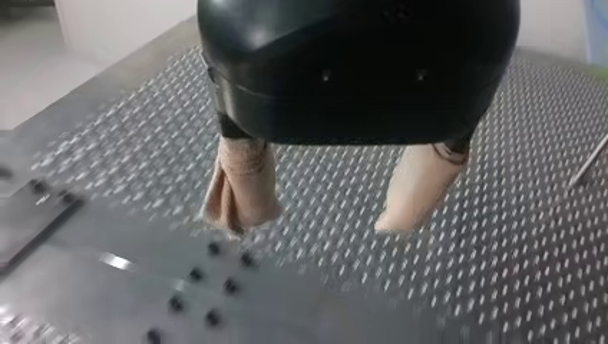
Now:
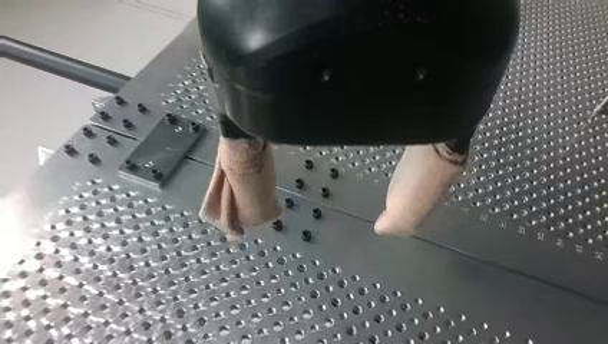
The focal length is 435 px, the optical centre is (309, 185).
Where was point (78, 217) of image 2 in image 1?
out of view
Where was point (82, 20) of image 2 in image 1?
[34, 74]
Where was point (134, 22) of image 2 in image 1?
[89, 77]
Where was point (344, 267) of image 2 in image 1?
out of view
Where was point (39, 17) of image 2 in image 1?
out of view
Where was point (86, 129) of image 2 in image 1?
out of view
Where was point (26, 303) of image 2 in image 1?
out of view
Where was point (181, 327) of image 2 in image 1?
out of view
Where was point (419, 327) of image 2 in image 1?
out of view
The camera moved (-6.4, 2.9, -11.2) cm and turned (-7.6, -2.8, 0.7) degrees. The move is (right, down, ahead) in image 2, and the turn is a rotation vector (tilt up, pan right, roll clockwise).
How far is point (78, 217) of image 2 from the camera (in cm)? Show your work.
Match in image 1: out of view, so can't triangulate
Estimated depth ≈ 42.3 cm
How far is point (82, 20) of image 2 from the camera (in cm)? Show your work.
Match in image 1: (34, 74)
Lens distortion: small
With the camera's turn undone = (34, 74) rotated by (7.6, 2.8, -0.7) degrees = (50, 18)
Shift in x = 50 − 82 = -32 px
Pixels from centre = 50 − 309 = -259 px
Depth = (focal length × move right − pixels from centre × move ahead) ÷ shift = (435 × (-6.4) − (-259) × (-11.2)) ÷ (-32) = (-2784 − 2900.8) ÷ (-32) = -5684.8 ÷ (-32) = 177.7 cm
